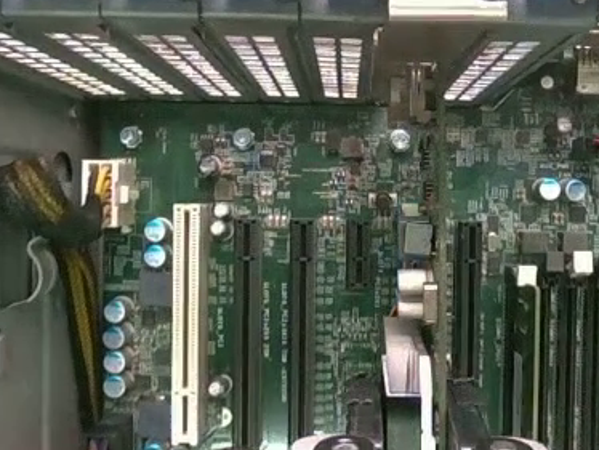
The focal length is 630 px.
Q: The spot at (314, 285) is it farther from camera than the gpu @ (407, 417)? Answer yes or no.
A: Yes.
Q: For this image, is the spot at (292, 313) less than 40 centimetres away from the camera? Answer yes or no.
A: Yes.
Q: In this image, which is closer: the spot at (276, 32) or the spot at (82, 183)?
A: The spot at (276, 32).
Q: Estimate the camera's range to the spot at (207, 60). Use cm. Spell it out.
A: Seventeen centimetres.
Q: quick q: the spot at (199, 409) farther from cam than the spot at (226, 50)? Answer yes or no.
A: Yes.
